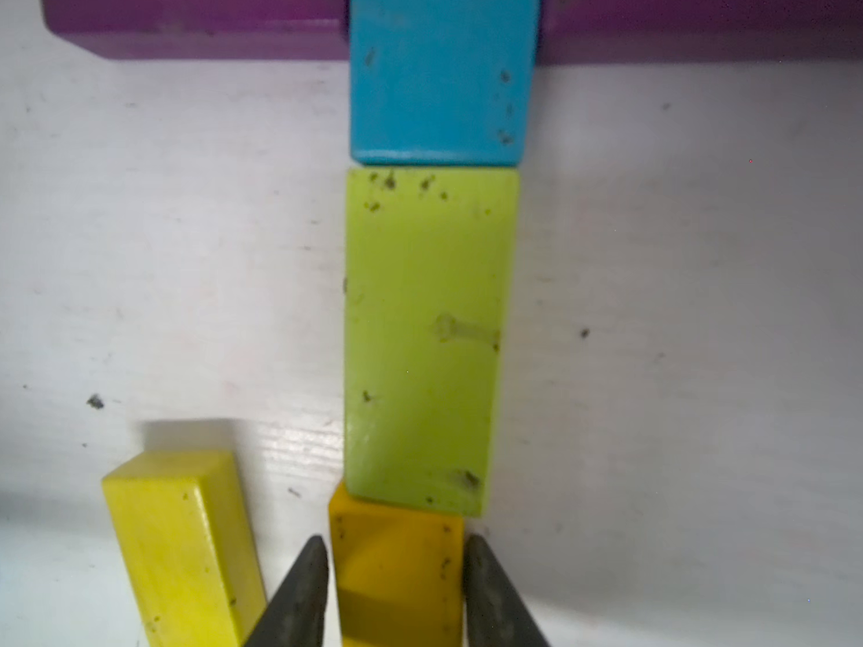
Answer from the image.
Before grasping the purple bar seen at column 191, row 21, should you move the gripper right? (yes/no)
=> no
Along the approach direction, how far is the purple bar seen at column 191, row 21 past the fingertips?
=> about 22mm
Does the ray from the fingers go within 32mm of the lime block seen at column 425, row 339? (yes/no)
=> no
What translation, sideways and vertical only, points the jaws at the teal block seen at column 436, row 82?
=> 7mm right, 94mm up
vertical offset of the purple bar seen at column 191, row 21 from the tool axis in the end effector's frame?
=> 104mm up
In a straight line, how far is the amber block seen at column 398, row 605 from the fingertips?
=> about 11mm
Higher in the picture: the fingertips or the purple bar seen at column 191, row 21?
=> the purple bar seen at column 191, row 21
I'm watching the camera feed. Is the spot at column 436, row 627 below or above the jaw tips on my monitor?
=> below
